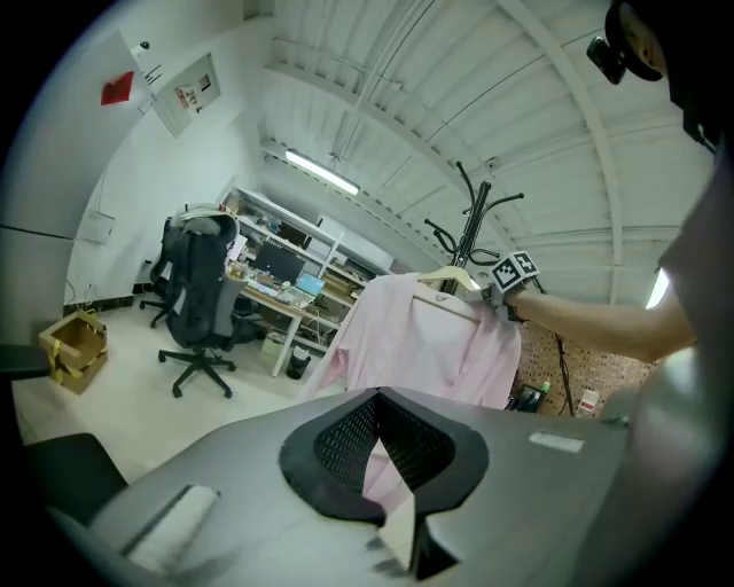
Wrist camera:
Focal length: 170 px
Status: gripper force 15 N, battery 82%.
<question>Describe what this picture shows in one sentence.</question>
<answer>A wide-angle view of a white-walled office with a pink garment on a hanger by a black coat stand, a person's arm reaching toward it, and a desk, shelves and black office chairs behind.</answer>
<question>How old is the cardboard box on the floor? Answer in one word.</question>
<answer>Unknown</answer>
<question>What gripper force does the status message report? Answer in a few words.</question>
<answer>15 N</answer>
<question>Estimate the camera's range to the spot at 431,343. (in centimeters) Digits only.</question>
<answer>40.5</answer>
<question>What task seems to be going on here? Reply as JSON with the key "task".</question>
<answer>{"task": "handling clothing on a hanger at a coat stand"}</answer>
